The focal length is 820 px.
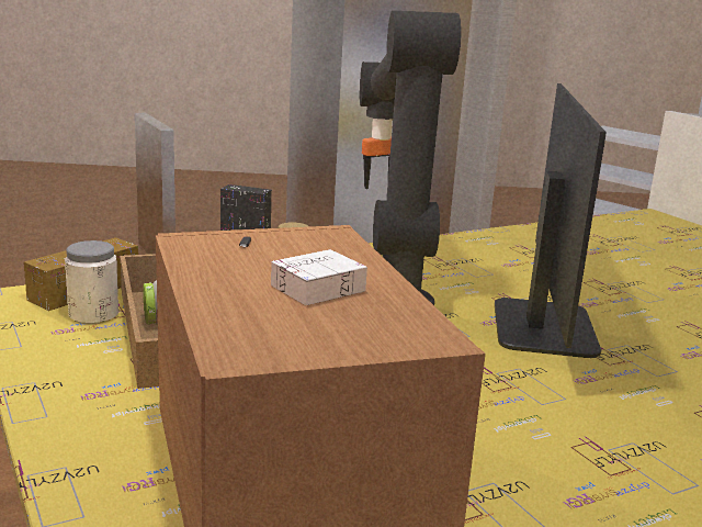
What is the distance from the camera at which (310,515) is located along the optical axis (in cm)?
78.6

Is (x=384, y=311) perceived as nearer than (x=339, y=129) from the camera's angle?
Yes

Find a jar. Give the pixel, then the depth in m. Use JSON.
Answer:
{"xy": [91, 282], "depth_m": 1.367}

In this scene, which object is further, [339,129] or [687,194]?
[339,129]

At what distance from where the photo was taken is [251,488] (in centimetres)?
75.4

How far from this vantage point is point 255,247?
3.406 ft

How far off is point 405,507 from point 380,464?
62mm

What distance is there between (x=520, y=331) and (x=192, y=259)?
2.261 ft

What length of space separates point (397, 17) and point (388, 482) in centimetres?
77.9

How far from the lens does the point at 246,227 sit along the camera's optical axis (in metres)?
1.634

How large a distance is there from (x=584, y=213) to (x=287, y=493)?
637 mm

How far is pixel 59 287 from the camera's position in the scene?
56.88 inches

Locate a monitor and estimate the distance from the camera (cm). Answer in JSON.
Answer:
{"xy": [559, 242], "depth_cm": 138.3}

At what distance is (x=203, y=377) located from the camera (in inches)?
27.86

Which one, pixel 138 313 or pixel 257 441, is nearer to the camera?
pixel 257 441

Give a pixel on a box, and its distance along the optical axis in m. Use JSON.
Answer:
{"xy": [318, 277], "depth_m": 0.868}

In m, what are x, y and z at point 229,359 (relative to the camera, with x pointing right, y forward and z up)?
(-0.110, 0.741, -0.087)

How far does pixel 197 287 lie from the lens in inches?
35.48

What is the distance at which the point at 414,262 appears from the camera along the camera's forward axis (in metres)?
1.454

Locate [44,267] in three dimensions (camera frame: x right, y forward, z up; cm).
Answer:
(-54.1, 143.1, -0.7)
